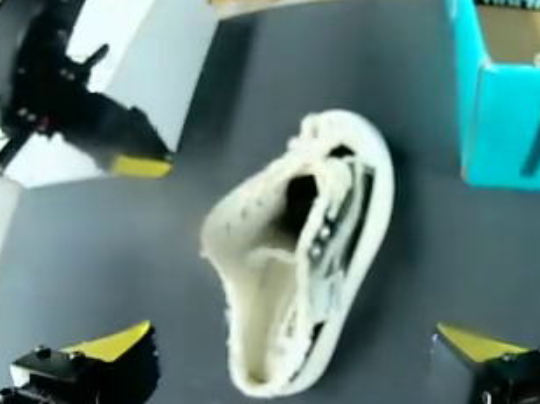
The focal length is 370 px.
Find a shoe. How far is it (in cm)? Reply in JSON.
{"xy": [304, 243], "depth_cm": 23.8}
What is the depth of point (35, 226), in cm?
51.6
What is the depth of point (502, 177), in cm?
29.2
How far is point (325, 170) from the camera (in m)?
0.284
